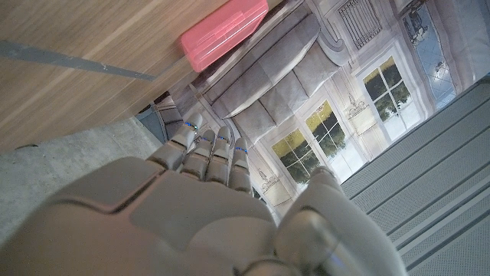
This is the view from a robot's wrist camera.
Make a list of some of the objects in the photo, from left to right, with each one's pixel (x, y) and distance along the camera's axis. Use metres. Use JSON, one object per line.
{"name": "pink plastic box", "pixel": [213, 37], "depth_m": 0.355}
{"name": "gray perforated metal panel", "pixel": [420, 130], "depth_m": 1.806}
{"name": "gray perforated metal panel", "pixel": [442, 146], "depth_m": 1.566}

